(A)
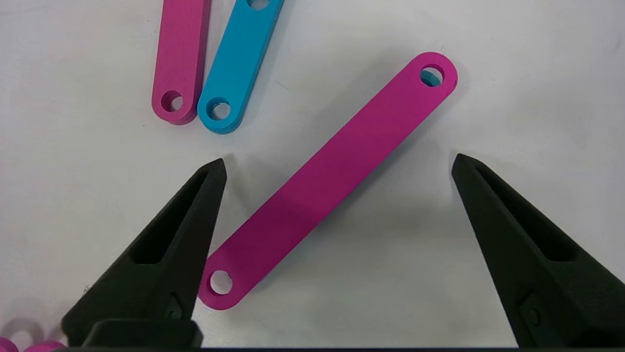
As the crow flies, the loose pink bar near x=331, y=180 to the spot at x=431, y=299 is 2.4 in.
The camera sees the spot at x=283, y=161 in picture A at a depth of 5.3 in.
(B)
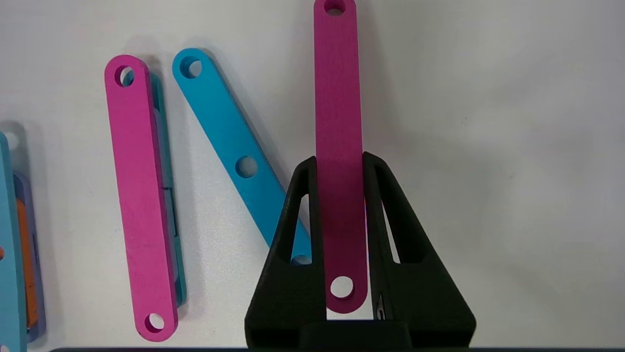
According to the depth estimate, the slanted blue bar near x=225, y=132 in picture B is 5.6 in from the camera.
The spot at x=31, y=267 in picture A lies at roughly 5.3 in from the camera.
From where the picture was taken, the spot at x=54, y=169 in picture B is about 6.2 in away.
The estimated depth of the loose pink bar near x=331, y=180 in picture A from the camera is 4.7 in.
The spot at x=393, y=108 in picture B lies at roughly 5.5 in from the camera.
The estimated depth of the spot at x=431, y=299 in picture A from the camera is 4.9 in.
